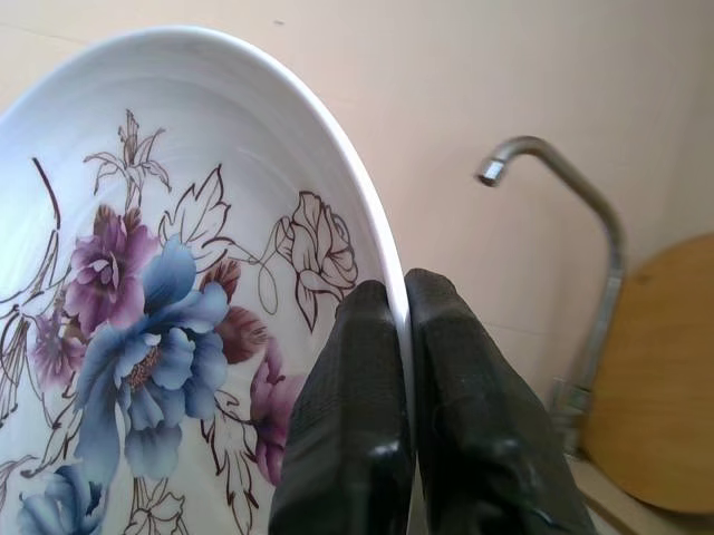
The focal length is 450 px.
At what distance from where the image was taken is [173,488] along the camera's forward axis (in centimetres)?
12.9

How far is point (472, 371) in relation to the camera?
0.208ft

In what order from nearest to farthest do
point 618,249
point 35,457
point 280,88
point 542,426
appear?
point 542,426 < point 280,88 < point 35,457 < point 618,249

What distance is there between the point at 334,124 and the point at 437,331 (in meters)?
0.055

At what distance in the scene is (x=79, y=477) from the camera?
5.65 inches

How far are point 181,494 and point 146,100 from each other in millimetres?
123

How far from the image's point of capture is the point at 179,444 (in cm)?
13.1

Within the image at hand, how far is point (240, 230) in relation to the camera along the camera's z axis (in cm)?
13.6

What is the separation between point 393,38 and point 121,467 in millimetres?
570

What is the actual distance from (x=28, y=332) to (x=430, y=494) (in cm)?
16.3

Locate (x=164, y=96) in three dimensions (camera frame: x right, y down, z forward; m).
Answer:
(-0.063, -0.054, 0.146)

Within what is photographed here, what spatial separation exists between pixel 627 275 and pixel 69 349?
60.6 cm

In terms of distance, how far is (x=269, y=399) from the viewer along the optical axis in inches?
4.68

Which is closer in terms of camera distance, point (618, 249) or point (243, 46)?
point (243, 46)

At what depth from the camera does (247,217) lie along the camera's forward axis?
136 millimetres

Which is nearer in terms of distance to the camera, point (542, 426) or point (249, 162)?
point (542, 426)

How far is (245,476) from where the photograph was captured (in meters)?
0.119

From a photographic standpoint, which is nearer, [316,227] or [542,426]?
[542,426]

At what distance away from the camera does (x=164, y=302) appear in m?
0.142

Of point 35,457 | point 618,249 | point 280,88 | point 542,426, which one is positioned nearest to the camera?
point 542,426

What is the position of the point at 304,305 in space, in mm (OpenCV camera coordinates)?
(-14, 12, 119)

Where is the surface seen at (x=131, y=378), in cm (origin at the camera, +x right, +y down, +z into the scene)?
(-7.1, 3.6, 14.1)

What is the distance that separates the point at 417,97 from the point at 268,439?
0.536 meters
